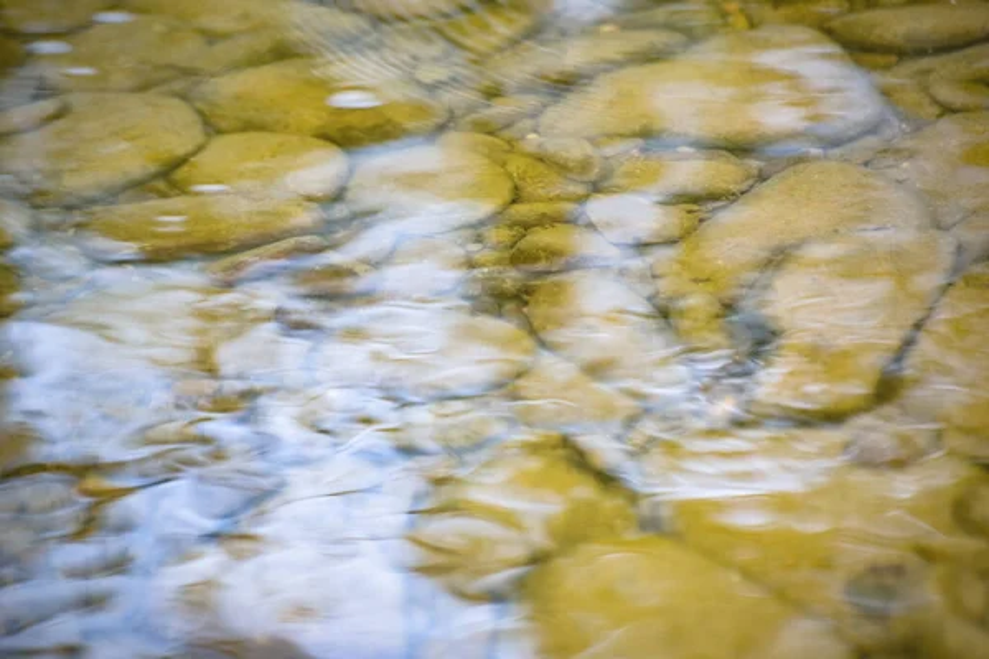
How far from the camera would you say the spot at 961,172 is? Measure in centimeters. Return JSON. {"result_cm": 111.4}
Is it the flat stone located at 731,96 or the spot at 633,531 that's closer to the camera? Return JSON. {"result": "spot at 633,531"}
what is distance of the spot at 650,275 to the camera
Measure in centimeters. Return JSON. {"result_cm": 105.6}
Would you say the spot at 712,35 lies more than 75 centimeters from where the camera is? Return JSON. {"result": true}
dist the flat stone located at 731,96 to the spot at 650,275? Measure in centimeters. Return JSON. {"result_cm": 24.8}
